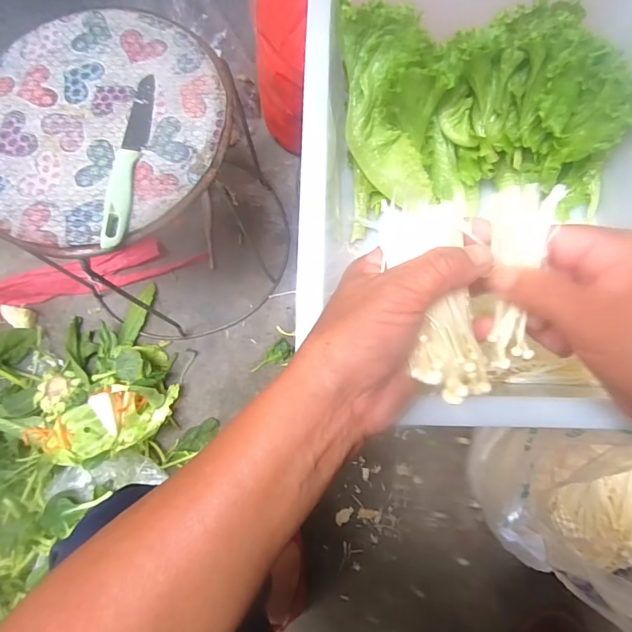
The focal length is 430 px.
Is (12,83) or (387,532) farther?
(387,532)

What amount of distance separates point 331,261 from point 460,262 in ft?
0.369

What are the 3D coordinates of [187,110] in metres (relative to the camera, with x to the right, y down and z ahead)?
(-0.142, -0.226, 0.478)

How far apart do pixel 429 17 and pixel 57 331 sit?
2.525 ft

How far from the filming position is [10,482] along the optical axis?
0.697m

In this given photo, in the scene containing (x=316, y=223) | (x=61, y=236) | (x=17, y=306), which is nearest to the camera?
(x=316, y=223)

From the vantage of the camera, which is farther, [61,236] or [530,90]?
[61,236]

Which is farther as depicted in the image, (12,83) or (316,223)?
(12,83)

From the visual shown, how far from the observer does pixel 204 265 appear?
792 mm

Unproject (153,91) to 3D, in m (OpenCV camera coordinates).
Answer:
(-0.184, -0.254, 0.491)

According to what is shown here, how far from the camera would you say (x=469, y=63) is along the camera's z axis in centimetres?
33.4

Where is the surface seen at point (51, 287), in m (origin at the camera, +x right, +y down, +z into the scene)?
(-0.489, -0.053, 0.800)

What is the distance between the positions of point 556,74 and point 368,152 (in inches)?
5.91

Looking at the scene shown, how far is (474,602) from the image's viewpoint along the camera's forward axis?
2.068 ft

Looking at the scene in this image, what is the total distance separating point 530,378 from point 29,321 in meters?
0.836

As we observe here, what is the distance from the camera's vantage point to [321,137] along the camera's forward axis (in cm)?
31.6

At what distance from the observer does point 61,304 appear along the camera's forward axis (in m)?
0.806

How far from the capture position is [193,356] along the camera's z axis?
29.37 inches

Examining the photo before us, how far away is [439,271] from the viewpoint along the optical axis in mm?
206

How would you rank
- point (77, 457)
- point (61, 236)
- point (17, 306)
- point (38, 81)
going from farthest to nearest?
point (17, 306)
point (77, 457)
point (38, 81)
point (61, 236)

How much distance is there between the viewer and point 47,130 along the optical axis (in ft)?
1.623

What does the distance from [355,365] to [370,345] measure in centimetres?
1.2

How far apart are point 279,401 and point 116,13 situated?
565 mm
